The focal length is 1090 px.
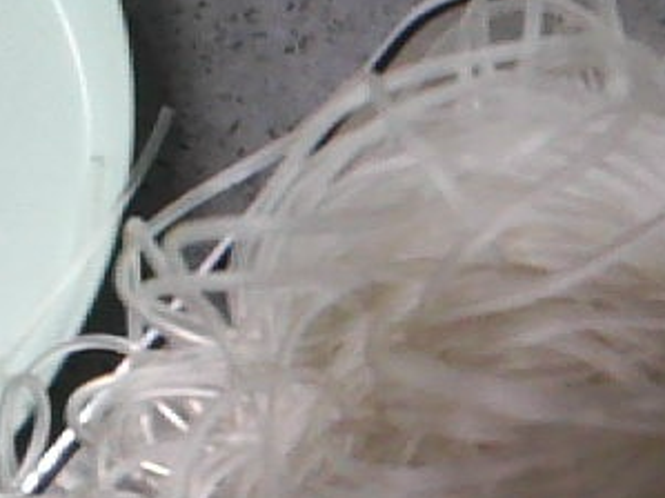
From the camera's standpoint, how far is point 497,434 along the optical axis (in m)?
0.101

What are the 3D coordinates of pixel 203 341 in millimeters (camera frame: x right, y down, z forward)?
(-18, 13, 155)

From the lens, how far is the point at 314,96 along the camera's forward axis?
8.22 inches

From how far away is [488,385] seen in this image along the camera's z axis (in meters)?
0.103

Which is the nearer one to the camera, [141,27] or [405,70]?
[405,70]

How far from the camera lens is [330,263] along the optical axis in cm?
12.0

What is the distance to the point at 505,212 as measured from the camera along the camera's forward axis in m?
0.116

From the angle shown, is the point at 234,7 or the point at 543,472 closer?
the point at 543,472

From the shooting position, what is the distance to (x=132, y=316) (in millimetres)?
189

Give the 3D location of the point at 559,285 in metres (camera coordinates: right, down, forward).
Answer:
(0.023, 0.004, 0.107)

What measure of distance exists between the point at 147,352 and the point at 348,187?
63mm

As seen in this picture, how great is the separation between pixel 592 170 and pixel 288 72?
10.5cm

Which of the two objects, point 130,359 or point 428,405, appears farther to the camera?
point 130,359

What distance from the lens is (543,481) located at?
9.8 cm

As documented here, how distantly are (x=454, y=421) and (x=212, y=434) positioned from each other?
0.082ft

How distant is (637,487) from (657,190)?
32mm

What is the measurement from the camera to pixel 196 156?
0.685 ft

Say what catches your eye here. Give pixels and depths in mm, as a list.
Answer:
- vermicelli (539, 450): 99 mm
